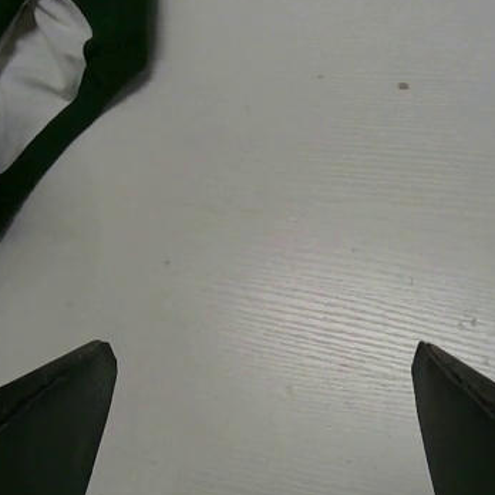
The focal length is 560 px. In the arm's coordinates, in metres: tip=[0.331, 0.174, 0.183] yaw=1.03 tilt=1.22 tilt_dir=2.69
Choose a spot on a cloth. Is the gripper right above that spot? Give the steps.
Cloth: pixel (27, 37)
Where the gripper would land: (343, 420)
Gap right in the picture ≈ -0.236 m
Gap up in the picture ≈ 0.291 m
Picture right, in the arm's axes = (cos(yaw), sin(yaw)) = (cos(1.03), sin(1.03)) = (0.515, 0.857)
Picture up, in the arm's axes = (-sin(yaw), cos(yaw)) = (-0.857, 0.515)
Move = gap right × picture right + gap up × picture up = -0.236 × (0.515, 0.857) + 0.291 × (-0.857, 0.515) = (-0.371, -0.052) m
New position = tip + move = (0.331, 0.174) + (-0.371, -0.052) = (-0.040, 0.122) m
Distance to move = √((-0.371)² + (-0.052)²) = 0.375 m
Lined up (within 0.02 m)? 0.375 ≥ 0.02, so no
